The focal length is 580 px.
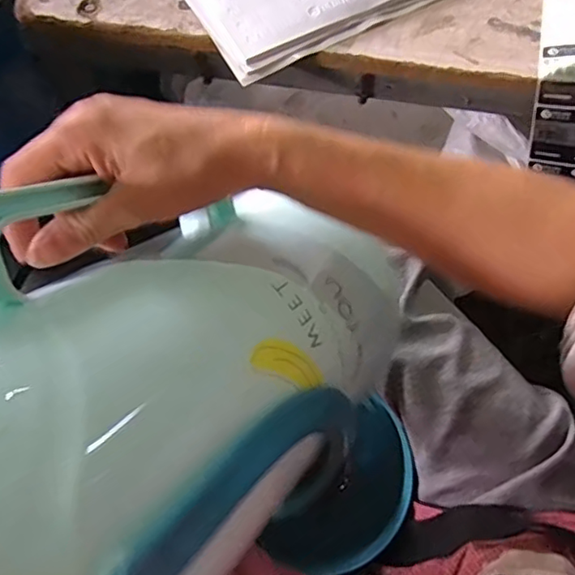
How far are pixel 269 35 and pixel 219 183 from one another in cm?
26.1

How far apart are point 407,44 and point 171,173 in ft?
1.012

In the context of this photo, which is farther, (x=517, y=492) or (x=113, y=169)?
(x=517, y=492)

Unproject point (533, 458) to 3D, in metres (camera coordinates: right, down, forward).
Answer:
(0.179, 0.124, 0.419)

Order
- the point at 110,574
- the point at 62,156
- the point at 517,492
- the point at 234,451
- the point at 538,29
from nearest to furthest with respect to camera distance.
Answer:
1. the point at 110,574
2. the point at 234,451
3. the point at 62,156
4. the point at 517,492
5. the point at 538,29

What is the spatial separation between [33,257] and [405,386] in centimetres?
28.9

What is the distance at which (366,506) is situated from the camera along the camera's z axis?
0.504 m

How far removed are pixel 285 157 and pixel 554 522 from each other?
0.326m

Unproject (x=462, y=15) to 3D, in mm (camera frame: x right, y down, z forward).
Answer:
(154, -240, 481)

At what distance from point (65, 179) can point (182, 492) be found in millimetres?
139

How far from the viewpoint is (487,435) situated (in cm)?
42.9

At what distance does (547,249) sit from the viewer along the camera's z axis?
10.52 inches

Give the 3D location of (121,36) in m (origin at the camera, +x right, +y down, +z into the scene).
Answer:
(-0.145, -0.220, 0.506)

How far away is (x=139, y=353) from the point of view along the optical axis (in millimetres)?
220

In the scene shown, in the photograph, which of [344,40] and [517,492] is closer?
[517,492]

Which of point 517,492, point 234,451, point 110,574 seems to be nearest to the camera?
point 110,574

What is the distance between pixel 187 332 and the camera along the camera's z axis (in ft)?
0.786

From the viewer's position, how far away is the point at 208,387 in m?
0.229

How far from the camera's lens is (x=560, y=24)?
0.463 m

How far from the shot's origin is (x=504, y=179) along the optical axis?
0.864ft

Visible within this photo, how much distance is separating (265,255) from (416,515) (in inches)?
10.82

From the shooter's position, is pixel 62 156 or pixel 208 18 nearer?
pixel 62 156

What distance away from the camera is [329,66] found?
18.79 inches
